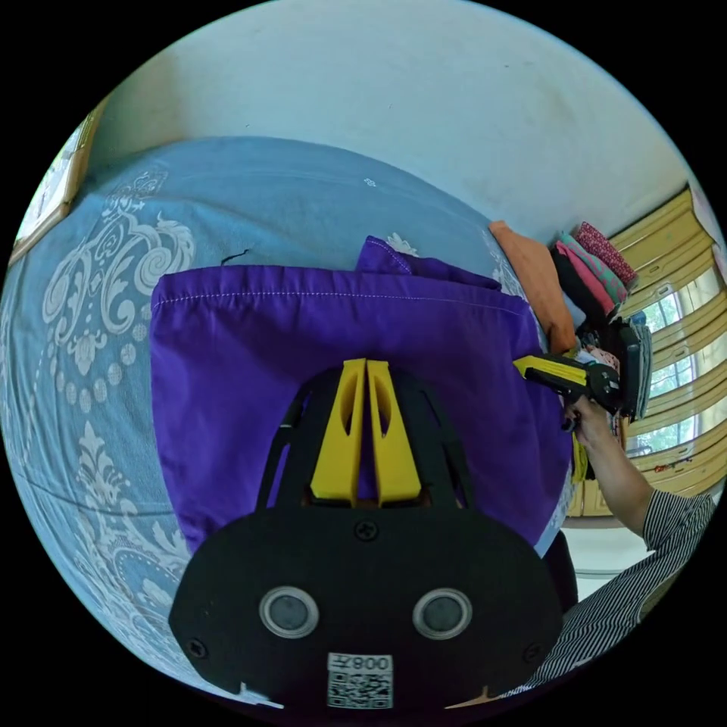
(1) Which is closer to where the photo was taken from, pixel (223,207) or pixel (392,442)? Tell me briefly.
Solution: Should be pixel (392,442).
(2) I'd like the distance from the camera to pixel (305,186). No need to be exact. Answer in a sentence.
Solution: Pixel (305,186) sits about 0.28m away.
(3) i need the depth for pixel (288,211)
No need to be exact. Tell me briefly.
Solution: Approximately 0.25m.
